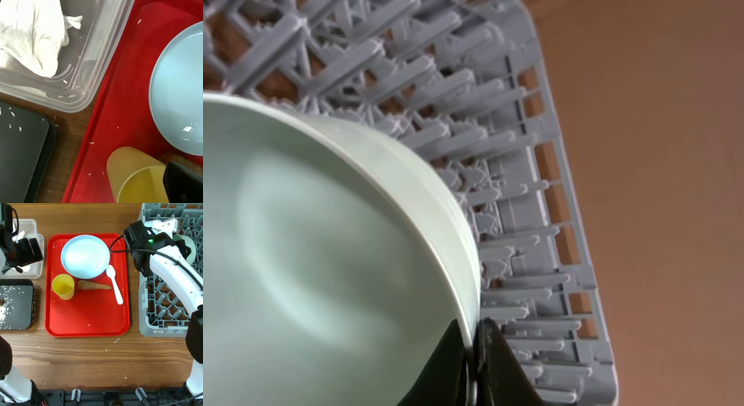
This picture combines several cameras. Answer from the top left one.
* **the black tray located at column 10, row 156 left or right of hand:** left
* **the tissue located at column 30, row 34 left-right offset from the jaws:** 5 centimetres left
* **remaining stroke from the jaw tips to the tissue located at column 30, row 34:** 16 centimetres
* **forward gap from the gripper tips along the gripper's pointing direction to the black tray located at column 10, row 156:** 13 centimetres
